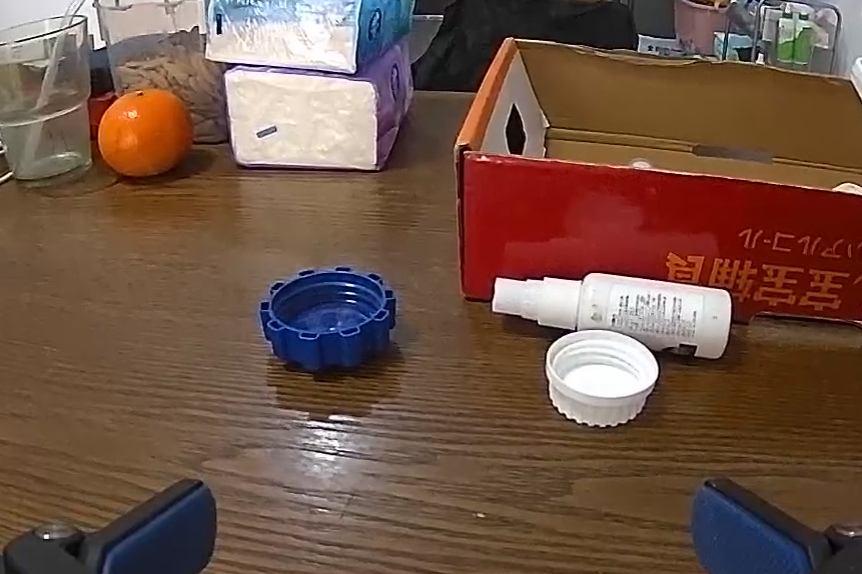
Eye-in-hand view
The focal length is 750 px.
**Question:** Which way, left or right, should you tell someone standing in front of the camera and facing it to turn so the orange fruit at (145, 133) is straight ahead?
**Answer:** right

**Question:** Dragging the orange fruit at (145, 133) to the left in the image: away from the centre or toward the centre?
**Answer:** away from the centre

